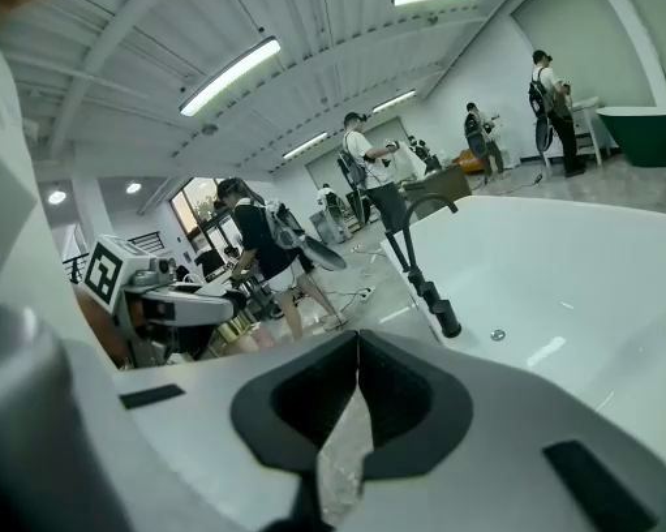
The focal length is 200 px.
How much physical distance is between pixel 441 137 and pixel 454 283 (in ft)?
15.836

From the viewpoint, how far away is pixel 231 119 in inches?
89.28

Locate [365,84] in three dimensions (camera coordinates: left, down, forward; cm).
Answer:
(-53.7, -365.6, 295.8)

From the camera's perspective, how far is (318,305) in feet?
7.920

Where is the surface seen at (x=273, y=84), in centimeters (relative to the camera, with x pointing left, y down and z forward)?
(91.6, -239.4, 199.7)

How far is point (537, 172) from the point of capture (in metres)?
1.769

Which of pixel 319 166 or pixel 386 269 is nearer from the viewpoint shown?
pixel 386 269

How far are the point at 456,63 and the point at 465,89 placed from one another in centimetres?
64.6

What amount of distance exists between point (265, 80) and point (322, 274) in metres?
3.060

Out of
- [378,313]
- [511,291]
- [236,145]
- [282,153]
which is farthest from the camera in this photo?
[282,153]

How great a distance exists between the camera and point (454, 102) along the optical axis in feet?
10.592

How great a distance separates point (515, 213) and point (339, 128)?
4626mm

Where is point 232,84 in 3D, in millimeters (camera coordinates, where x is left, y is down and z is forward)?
(1335, -2135, 1726)

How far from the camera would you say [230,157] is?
3.528 meters

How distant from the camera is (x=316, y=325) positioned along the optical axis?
2011 mm

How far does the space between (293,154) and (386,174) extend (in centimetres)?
333.8

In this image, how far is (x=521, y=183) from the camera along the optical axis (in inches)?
74.37

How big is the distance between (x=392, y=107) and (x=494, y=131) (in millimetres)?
2601

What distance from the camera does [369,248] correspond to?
321.3 cm

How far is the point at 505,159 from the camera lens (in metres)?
2.570

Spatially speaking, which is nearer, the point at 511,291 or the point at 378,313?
the point at 511,291

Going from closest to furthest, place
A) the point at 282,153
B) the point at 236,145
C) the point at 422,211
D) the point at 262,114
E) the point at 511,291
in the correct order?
the point at 511,291 → the point at 422,211 → the point at 262,114 → the point at 236,145 → the point at 282,153

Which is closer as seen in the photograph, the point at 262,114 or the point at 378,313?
the point at 378,313
